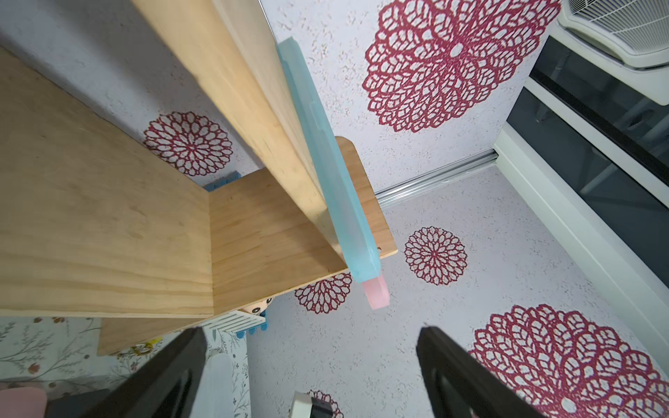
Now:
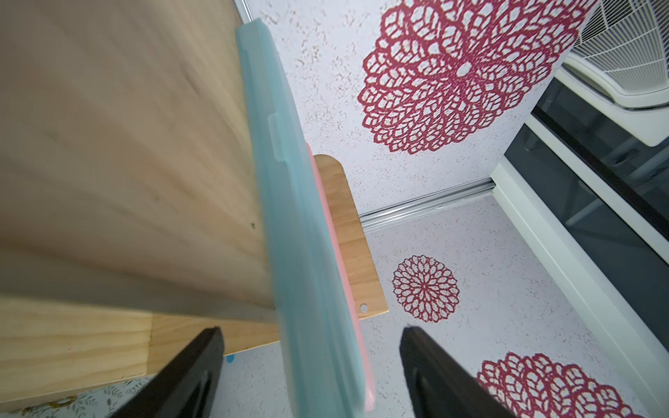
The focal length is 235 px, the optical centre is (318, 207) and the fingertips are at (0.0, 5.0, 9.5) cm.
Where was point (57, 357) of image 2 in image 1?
[162, 292]
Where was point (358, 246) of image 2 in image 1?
[371, 205]
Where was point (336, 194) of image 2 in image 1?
[352, 166]
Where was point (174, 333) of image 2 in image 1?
[230, 284]
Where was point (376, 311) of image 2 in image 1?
[388, 251]
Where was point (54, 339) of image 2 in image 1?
[158, 280]
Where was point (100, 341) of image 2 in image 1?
[183, 286]
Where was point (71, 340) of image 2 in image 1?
[168, 282]
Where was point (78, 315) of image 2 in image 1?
[169, 266]
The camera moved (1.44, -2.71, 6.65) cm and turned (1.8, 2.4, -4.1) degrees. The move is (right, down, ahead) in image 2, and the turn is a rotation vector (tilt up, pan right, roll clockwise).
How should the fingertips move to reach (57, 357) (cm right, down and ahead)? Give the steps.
In image 1: (162, 292)
Lens distortion: small
With the camera's turn undone = (162, 292) rotated by (-1.8, -2.4, 4.1) degrees = (139, 291)
Shift in x = 139 - 57 = 82 px
Pixels from centre = 139 - 318 = -179 px
Depth = (focal length * move right - pixels from centre * move ahead) / shift = (235 * 1.44 - (-179) * 6.65) / 82 = (338.4 - (-1190.35)) / 82 = 1528.75 / 82 = 18.6 cm
Right of the camera ≈ -20.8 cm
Down from the camera ≈ 11.3 cm
From the fingertips = (right, down, depth) - fingertips = (-20.8, 11.3, 18.6) - (0.0, 5.0, 9.5) = (-20.8, 6.3, 9.1) cm
Between the fingers? no
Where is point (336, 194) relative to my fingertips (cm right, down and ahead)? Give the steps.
In image 1: (352, 166)
Lens distortion: small, but non-square pixels can throw off triangulation
Depth ≈ 29.3 cm
Right of the camera ≈ 2.3 cm
Down from the camera ≈ -1.4 cm
From the fingertips = (right, down, depth) - fingertips = (2.3, -1.4, 29.3) - (0.0, 5.0, 9.5) = (2.3, -6.4, 19.8) cm
Between the fingers? no
